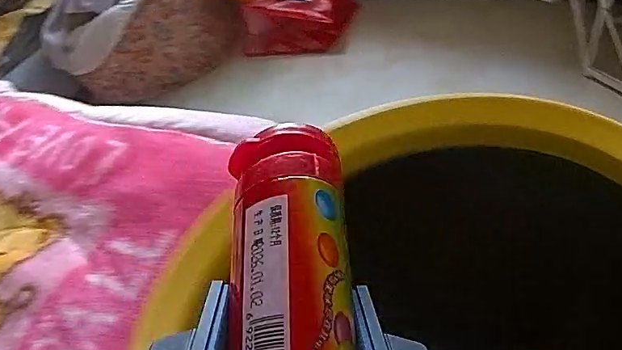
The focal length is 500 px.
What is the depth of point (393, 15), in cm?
141.7
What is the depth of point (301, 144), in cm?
12.6
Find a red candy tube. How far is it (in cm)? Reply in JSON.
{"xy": [294, 342], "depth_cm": 9.6}
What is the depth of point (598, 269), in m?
0.23
